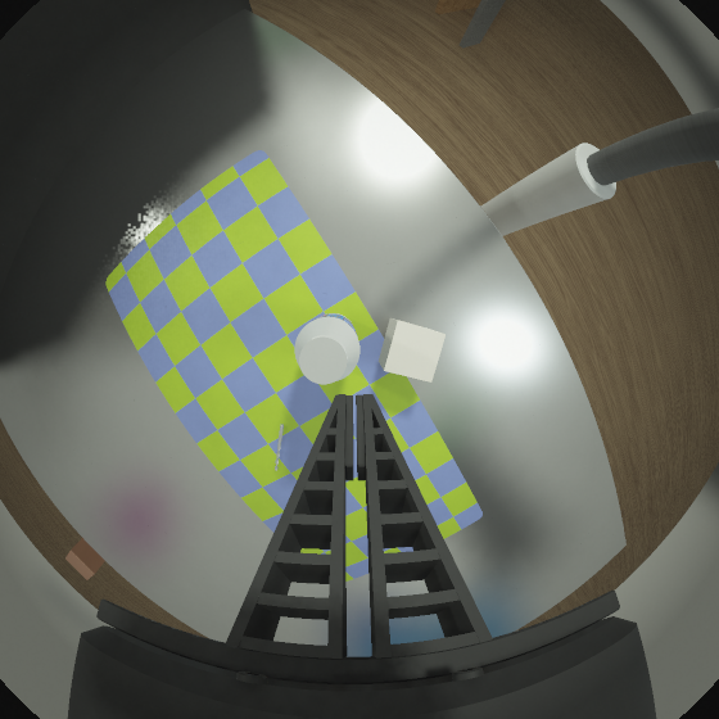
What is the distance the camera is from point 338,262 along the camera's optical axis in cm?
30.6

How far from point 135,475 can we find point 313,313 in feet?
1.224

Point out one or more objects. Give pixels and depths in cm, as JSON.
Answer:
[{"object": "bottle", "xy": [328, 351], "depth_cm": 18.4}, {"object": "cube", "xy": [411, 349], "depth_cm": 27.6}]

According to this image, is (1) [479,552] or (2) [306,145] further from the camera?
(1) [479,552]

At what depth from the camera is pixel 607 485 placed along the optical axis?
393 millimetres

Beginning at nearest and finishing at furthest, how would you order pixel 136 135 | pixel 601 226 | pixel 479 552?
pixel 136 135, pixel 479 552, pixel 601 226

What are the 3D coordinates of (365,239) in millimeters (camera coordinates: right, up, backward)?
(6, 128, -302)

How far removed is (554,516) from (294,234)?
585 mm

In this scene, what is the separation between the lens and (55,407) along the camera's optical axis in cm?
31.8

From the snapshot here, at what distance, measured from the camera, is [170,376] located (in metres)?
0.319

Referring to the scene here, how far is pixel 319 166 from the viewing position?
28.3 cm

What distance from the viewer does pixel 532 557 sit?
413mm

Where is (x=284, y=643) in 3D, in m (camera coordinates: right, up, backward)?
(-0.013, -0.049, -0.034)

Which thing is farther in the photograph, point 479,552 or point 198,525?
point 479,552

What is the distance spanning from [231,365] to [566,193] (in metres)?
0.521

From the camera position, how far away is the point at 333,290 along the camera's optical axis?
1.018 ft

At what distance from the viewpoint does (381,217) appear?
298 mm

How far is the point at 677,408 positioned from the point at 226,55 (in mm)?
3151
